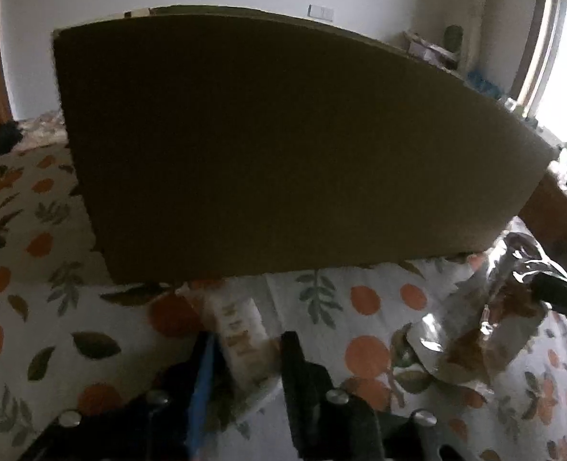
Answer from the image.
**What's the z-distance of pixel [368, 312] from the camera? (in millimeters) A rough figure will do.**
The camera is 150 mm from pixel [368, 312].

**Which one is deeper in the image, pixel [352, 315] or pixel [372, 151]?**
Farther: pixel [352, 315]

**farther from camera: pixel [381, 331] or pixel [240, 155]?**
Pixel [381, 331] is farther.

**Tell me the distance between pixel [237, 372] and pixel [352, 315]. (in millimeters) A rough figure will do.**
It's about 70 mm.

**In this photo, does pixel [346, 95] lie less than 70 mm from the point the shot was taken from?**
No

